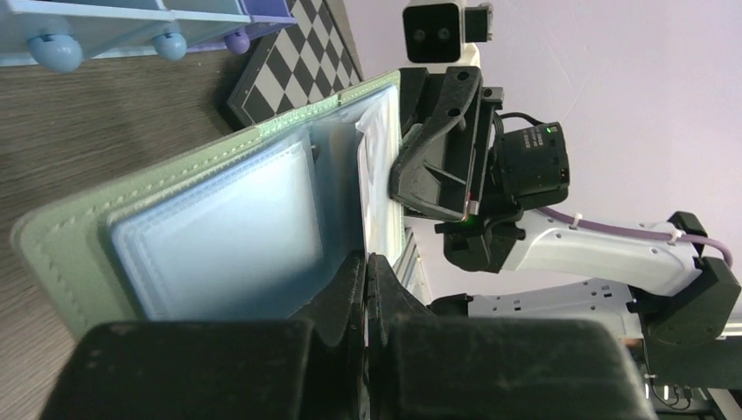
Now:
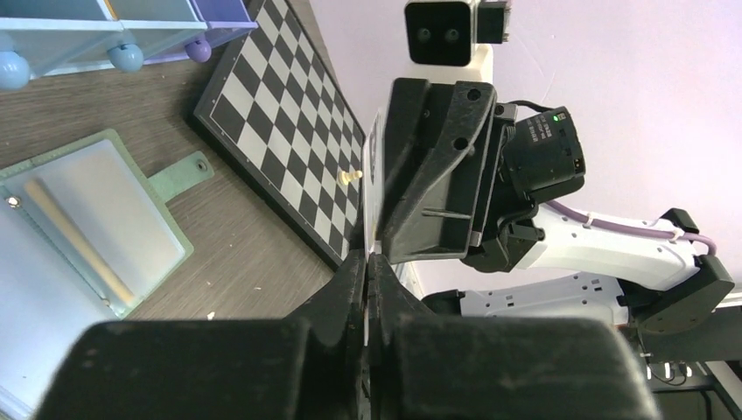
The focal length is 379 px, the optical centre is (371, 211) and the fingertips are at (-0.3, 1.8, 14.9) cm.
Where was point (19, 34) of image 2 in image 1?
[75, 19]
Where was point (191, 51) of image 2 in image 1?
[230, 42]
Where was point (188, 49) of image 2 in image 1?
[227, 40]
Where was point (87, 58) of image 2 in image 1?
[132, 43]
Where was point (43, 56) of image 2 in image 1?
[94, 40]
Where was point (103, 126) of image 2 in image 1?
[141, 111]
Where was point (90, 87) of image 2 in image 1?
[131, 71]
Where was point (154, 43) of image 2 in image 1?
[196, 32]
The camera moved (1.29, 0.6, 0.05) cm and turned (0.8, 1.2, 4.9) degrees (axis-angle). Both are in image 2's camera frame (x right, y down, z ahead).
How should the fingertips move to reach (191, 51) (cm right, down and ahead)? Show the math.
Match in image 1: (230, 42)
Lens distortion: small
With the camera's turn undone = (230, 42) rotated by (-0.8, -1.2, -4.9) degrees = (208, 60)
Parallax in x = 208 - 191 = 17 px
Pixels from centre = 208 - 371 = -163 px
Depth = (focal length × move right - pixels from centre × move ahead) / parallax = (379 × 1.29 - (-163) × 0.05) / 17 = (488.91 - (-8.15)) / 17 = 497.06 / 17 = 29.2 cm
Right of the camera ≈ -14.0 cm
Down from the camera ≈ -12.4 cm
Offset = (right, down, depth) - fingertips = (-14.0, -12.4, 29.2) - (-0.3, 1.8, 14.9) = (-13.7, -14.2, 14.3) cm
Would the fingertips close on that exact spot? no
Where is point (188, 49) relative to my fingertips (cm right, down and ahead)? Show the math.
Match in image 1: (227, 40)
Lens distortion: small
With the camera's turn undone = (227, 40) rotated by (-0.8, -1.2, -4.9) degrees = (205, 58)
Parallax in x = 205 - 188 = 17 px
Pixels from centre = 205 - 371 = -166 px
Depth = (focal length × move right - pixels from centre × move ahead) / parallax = (379 × 1.29 - (-166) × 0.05) / 17 = (488.91 - (-8.3)) / 17 = 497.21 / 17 = 29.2 cm
Right of the camera ≈ -14.2 cm
Down from the camera ≈ -12.6 cm
Offset = (right, down, depth) - fingertips = (-14.2, -12.6, 29.2) - (-0.3, 1.8, 14.9) = (-13.9, -14.4, 14.3) cm
Would the fingertips close on that exact spot? no
